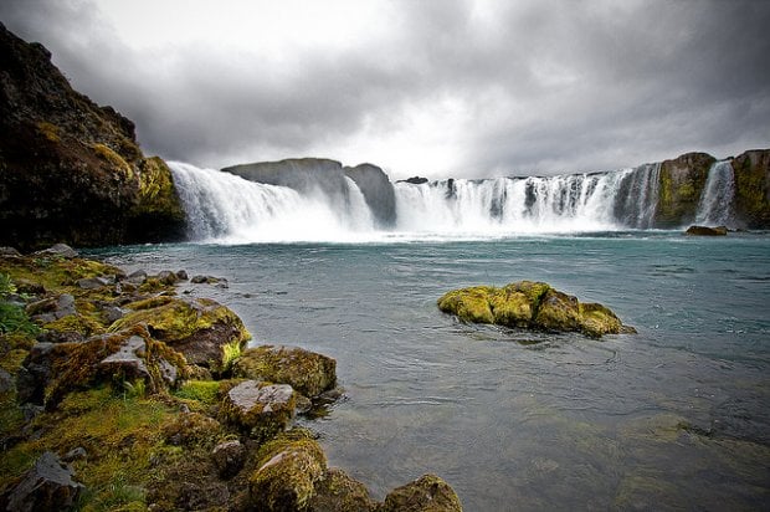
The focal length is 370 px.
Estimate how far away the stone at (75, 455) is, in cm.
303.7
